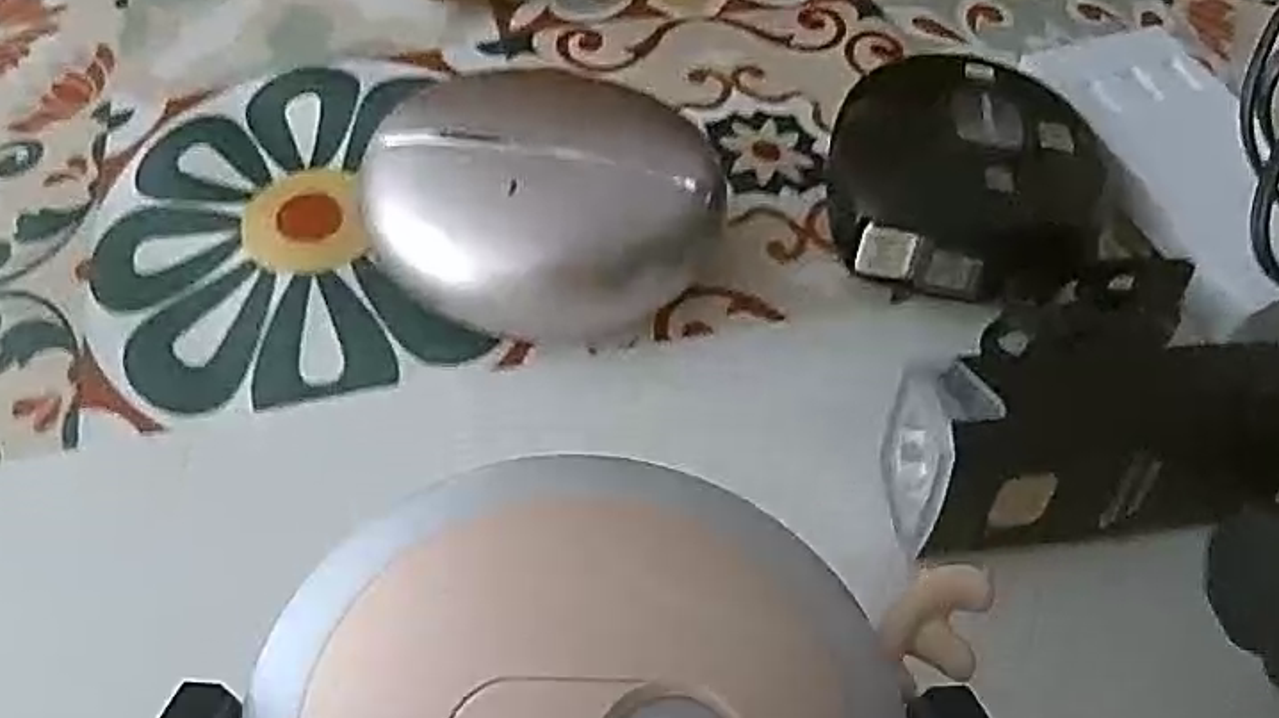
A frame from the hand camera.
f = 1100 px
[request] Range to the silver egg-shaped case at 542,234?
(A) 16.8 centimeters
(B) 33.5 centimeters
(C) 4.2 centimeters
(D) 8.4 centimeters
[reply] A
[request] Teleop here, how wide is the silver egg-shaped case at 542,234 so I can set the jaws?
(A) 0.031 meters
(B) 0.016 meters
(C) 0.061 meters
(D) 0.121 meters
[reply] C
